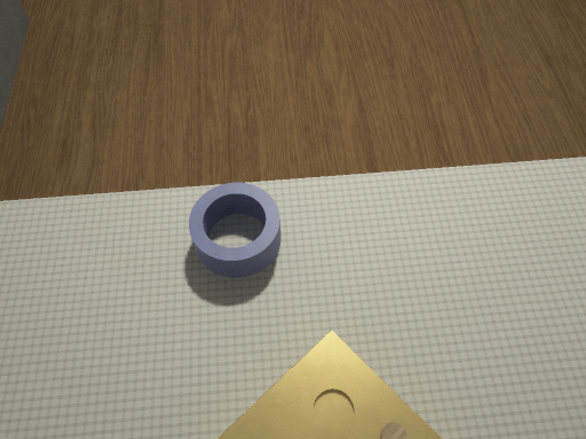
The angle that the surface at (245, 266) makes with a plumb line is 0 degrees.
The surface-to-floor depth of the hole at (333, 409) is 0.4 centimetres.
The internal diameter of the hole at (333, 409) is 4.2 centimetres.
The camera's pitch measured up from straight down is 31 degrees.
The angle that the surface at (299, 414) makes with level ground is 0 degrees.
